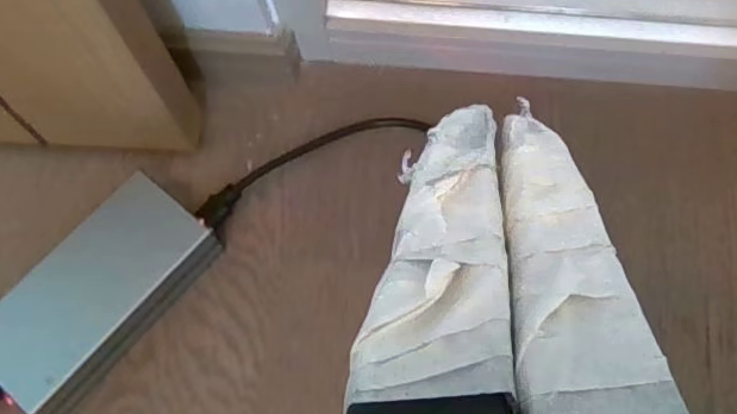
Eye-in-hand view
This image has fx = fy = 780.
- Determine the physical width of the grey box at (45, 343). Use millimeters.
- 112 millimeters, roughly.
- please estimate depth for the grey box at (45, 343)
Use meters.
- That's 0.67 meters.
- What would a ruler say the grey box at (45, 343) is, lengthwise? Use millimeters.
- 213 millimeters or so.
